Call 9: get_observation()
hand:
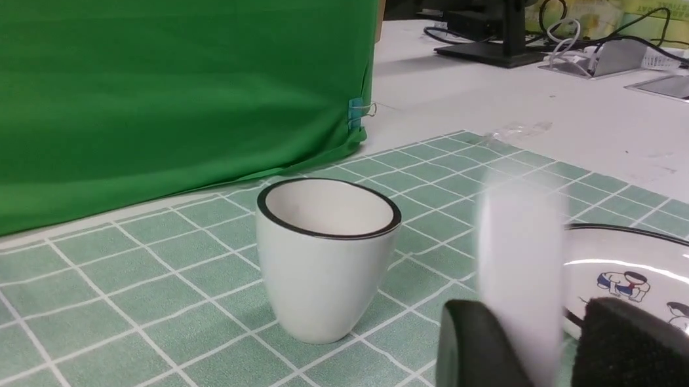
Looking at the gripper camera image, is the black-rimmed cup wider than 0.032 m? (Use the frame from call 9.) yep
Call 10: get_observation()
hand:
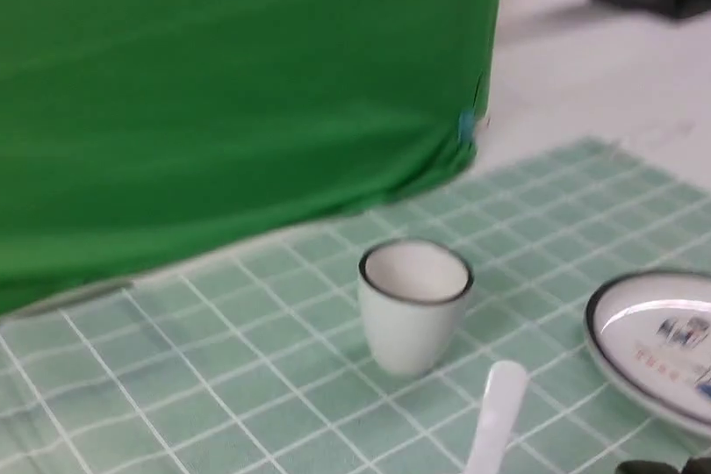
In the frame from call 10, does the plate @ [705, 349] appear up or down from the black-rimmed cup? down
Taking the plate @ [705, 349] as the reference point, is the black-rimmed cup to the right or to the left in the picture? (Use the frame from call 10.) left
